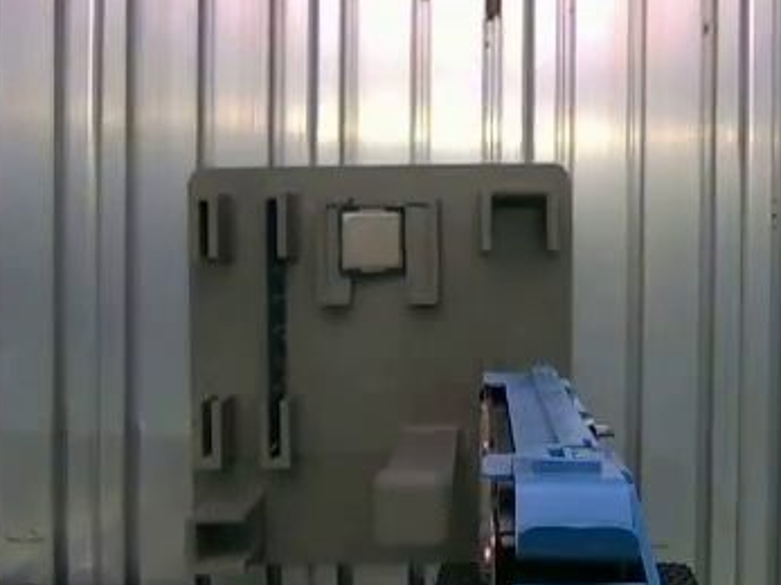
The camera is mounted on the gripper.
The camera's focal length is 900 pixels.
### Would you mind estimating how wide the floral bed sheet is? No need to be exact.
This photo doesn't show any floral bed sheet.

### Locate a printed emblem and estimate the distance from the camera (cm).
I can't see the printed emblem here.

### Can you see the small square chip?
Yes

